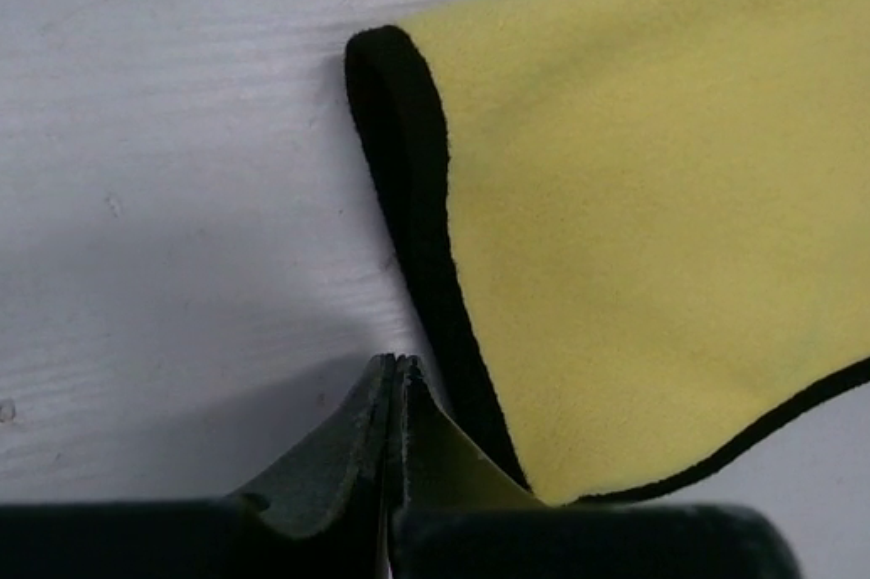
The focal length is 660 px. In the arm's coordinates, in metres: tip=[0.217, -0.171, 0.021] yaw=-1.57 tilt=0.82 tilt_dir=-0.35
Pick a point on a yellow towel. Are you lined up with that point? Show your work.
Yellow towel: pixel (668, 165)
Spot straight below the gripper: (382, 352)
Error right in the image ≈ 0.086 m
Error up in the image ≈ 0.047 m
Image right, in the arm's axes = (cos(yaw), sin(yaw)) = (cos(-1.57), sin(-1.57)) = (0.001, -1.000)
Image up, in the arm's axes = (-sin(yaw), cos(yaw)) = (1.000, 0.001)
Move = error right × image right + error up × image up = 0.086 × (0.001, -1.000) + 0.047 × (1.000, 0.001) = (0.047, -0.086) m
New position = tip + move = (0.217, -0.171) + (0.047, -0.086) = (0.264, -0.257) m
Distance to move = √(0.047² + (-0.086)²) = 0.098 m
Lined up (within 0.02 m)? 0.098 ≥ 0.02, so no
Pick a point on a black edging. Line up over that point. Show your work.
Black edging: pixel (396, 103)
Spot straight below the gripper: (382, 352)
Error right in the image ≈ 0.001 m
Error up in the image ≈ 0.058 m
Image right, in the arm's axes = (cos(yaw), sin(yaw)) = (cos(-1.57), sin(-1.57)) = (0.001, -1.000)
Image up, in the arm's axes = (-sin(yaw), cos(yaw)) = (1.000, 0.001)
Move = error right × image right + error up × image up = 0.001 × (0.001, -1.000) + 0.058 × (1.000, 0.001) = (0.058, -0.001) m
New position = tip + move = (0.217, -0.171) + (0.058, -0.001) = (0.275, -0.172) m
Distance to move = √(0.058² + (-0.001)²) = 0.058 m
Already lined up (within 0.02 m)? 0.058 ≥ 0.02, so no
